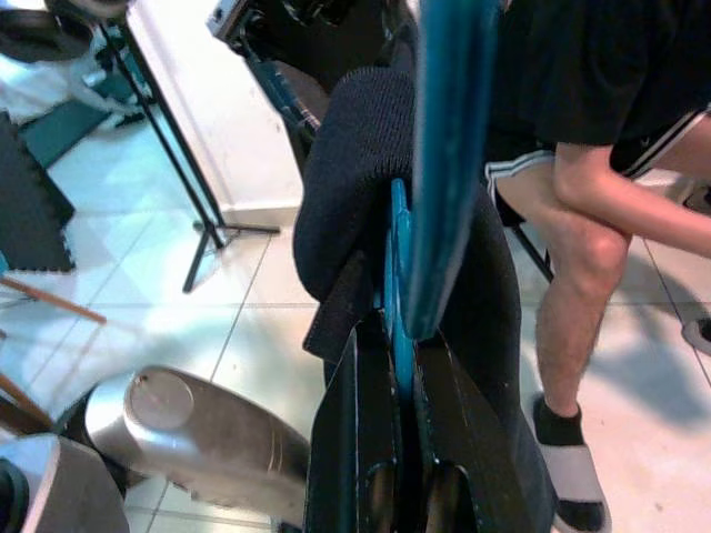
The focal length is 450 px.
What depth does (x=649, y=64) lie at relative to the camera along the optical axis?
0.529 meters

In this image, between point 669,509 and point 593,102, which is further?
point 669,509

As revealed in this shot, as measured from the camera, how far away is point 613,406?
901 millimetres

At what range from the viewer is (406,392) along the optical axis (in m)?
0.075

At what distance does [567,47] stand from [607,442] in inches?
28.44

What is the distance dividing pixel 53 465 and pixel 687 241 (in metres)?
0.702

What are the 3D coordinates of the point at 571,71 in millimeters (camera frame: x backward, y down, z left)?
(-553, -231, -266)

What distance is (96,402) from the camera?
0.342 meters

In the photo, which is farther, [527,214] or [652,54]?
[527,214]

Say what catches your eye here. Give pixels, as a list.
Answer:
- blue hanger (443, 167)

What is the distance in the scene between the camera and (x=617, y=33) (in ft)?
1.620

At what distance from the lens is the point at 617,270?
657 millimetres

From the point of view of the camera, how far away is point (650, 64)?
530 mm

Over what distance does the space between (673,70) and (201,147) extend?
3.766ft

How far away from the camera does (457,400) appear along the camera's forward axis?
7.2 centimetres

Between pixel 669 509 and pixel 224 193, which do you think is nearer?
pixel 669 509

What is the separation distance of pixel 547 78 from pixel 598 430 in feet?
2.224

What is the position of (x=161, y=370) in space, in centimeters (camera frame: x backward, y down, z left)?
(-37.5, 9.3, 16.1)
